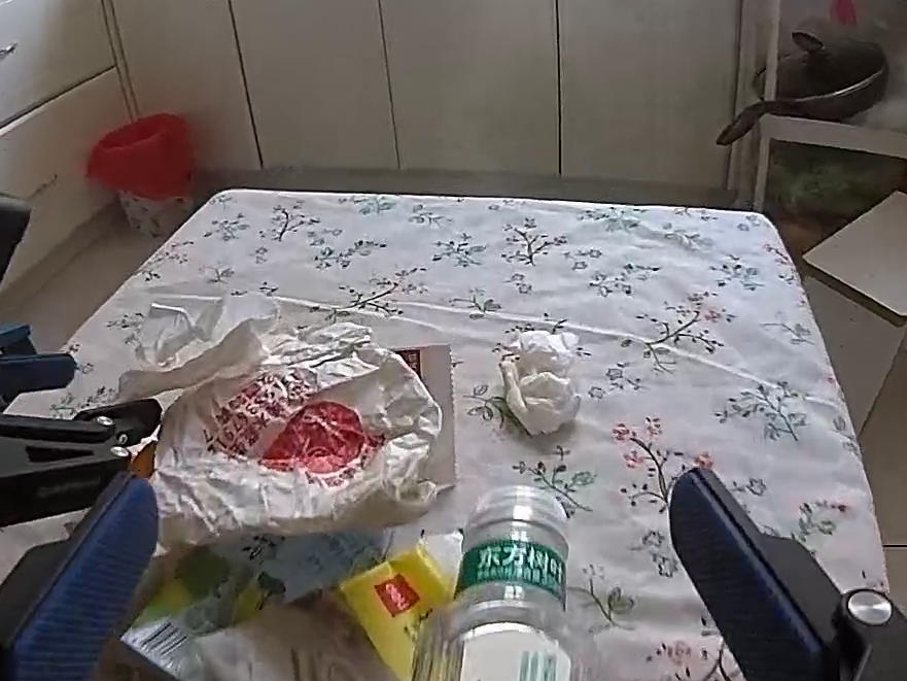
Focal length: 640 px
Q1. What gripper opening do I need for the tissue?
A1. That'd be about 3.5 centimeters.

